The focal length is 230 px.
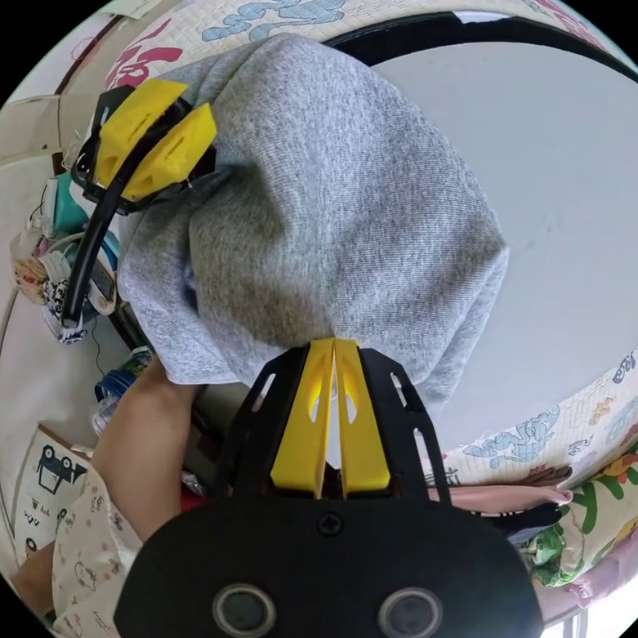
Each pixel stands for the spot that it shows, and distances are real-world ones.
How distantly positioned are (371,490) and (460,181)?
0.167m

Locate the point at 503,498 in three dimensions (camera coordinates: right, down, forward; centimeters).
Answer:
(36.3, 34.4, 26.4)

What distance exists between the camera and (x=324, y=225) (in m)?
0.139

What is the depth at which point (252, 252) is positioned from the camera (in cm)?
11.1

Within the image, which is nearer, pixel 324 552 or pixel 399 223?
pixel 324 552

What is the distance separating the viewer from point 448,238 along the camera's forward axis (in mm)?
123

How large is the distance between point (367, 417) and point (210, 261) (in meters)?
0.110

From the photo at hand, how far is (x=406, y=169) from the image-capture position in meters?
0.122

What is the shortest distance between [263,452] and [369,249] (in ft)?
0.409

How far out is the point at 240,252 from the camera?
113 millimetres

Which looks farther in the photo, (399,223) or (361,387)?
(399,223)

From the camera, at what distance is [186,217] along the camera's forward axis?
0.428 ft

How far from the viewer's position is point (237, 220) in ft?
0.370

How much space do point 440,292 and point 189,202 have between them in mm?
174

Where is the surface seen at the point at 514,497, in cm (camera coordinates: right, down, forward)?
(38.9, 34.5, 25.6)

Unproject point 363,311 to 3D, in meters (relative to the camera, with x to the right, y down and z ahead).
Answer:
(0.031, -0.005, 0.158)

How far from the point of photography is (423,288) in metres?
0.139

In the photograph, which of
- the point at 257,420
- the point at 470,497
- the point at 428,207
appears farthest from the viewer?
the point at 470,497

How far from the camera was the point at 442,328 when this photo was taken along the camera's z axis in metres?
0.144

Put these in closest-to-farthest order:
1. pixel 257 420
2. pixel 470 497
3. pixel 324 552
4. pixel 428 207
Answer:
pixel 324 552
pixel 257 420
pixel 428 207
pixel 470 497

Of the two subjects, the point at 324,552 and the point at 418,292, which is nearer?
the point at 324,552

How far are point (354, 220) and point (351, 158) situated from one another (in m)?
0.041

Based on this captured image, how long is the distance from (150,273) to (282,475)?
158mm
